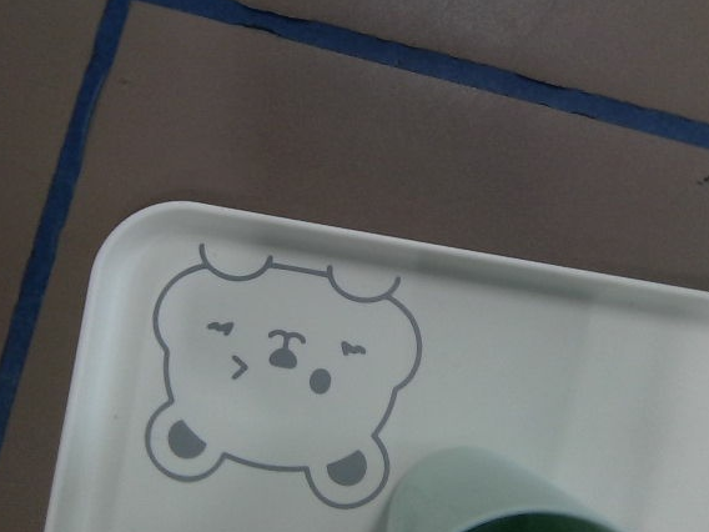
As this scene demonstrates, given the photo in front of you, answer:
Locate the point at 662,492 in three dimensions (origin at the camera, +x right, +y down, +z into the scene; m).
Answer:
(0.117, 0.086, 0.220)

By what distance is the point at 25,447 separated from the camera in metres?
0.22

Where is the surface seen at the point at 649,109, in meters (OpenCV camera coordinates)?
(0.116, -0.062, 0.228)

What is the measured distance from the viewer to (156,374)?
218 millimetres

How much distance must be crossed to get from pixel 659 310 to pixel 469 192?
8.5 cm

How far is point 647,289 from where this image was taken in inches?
8.58

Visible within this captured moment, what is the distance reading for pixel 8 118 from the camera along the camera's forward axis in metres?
0.22

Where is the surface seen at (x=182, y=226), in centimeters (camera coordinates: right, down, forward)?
(-6.5, -1.5, 21.7)

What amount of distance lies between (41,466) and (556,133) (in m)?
0.24

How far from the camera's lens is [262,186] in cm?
22.4

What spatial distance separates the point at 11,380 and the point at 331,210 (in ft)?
0.46

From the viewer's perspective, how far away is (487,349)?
0.727 ft

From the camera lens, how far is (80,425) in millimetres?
213

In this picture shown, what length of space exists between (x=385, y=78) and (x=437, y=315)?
0.10m

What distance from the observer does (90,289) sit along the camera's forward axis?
211mm

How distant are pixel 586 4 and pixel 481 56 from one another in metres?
0.05

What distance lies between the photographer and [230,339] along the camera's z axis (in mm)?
220

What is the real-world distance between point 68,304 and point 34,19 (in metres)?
0.11
